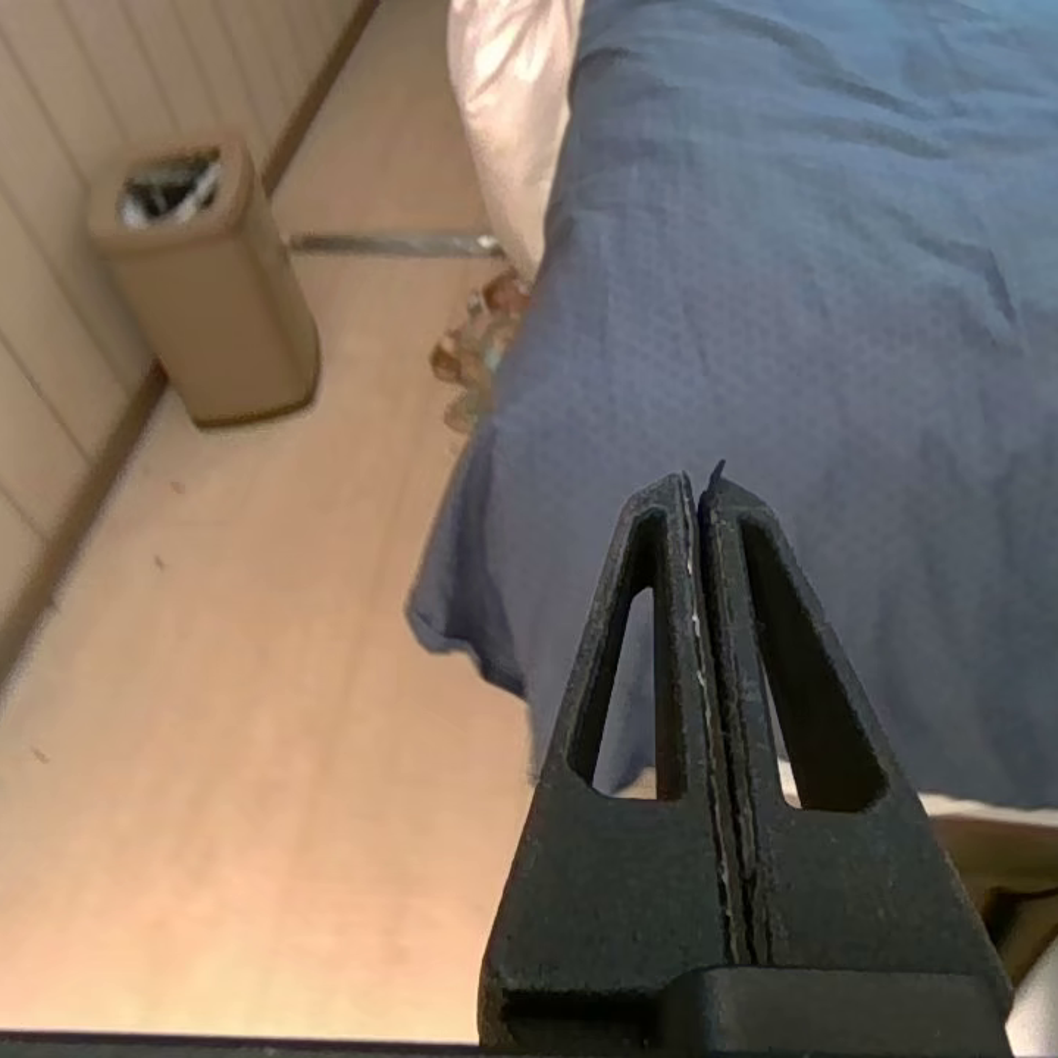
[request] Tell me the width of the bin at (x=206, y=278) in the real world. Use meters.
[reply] 0.206 m.
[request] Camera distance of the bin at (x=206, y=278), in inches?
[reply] 46.6 in.
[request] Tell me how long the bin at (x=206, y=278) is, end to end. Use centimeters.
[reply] 35.9 cm.
